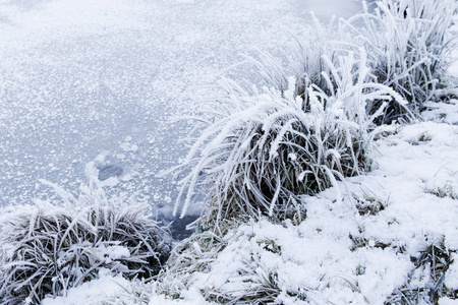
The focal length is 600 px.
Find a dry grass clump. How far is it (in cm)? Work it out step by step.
Position in the image: (283, 142)
Opposite edges: (177, 201), (391, 89)
Size in the image = √((391 − 177)² + (201 − 89)²) = 242 px
Physical size ≈ 60.0 cm
Distance = focal length × physical size / size in the image = 600 × 60.0 / 242 = 148.8 cm
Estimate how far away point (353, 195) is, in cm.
144.3
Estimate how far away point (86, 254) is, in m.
1.482
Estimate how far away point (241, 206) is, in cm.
151.5
